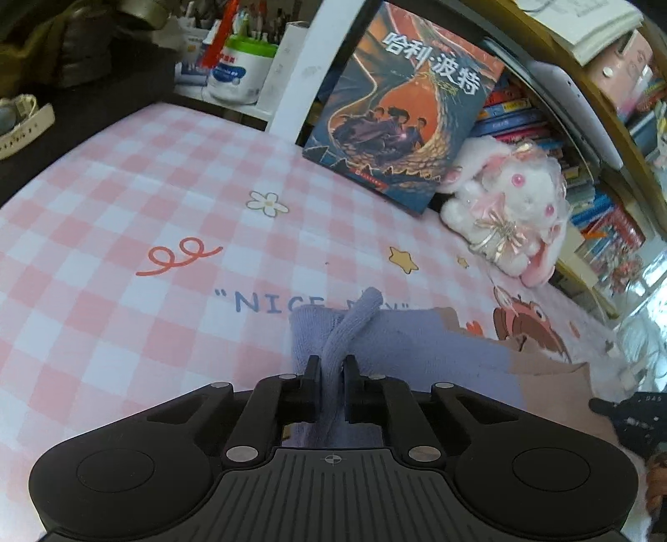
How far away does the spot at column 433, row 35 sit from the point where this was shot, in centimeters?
About 26.4 cm.
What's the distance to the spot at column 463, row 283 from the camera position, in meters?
Its depth is about 0.335 m.
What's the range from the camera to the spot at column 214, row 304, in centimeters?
Roughly 18.2 cm from the viewpoint.
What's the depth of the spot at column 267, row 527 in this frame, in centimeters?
That's 3.9 cm.
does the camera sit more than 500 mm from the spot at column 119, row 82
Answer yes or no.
no
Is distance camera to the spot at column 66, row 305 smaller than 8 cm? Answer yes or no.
no
